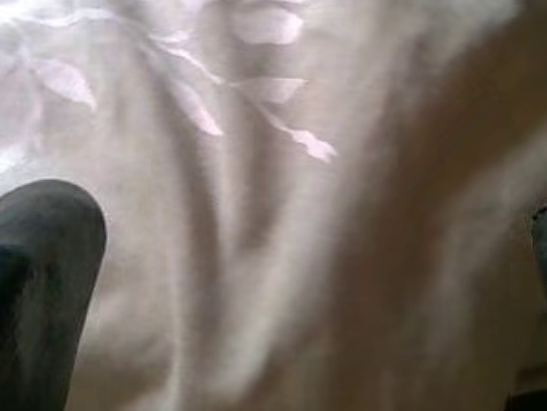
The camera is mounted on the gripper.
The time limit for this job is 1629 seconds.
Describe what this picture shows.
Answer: A wrinkled beige fabric with a pale pink leaf pattern fills the view, with dark gripper parts at the left and right edges.
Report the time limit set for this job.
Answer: The time limit is 1629 seconds.
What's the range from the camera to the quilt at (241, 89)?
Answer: 164 mm.
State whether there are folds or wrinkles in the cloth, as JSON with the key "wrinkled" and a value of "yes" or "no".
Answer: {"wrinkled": "yes"}
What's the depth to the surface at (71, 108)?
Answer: 169 mm.
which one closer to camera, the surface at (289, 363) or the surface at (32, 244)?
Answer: The surface at (32, 244).
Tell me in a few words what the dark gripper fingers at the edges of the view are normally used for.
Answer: Grasping and holding objects
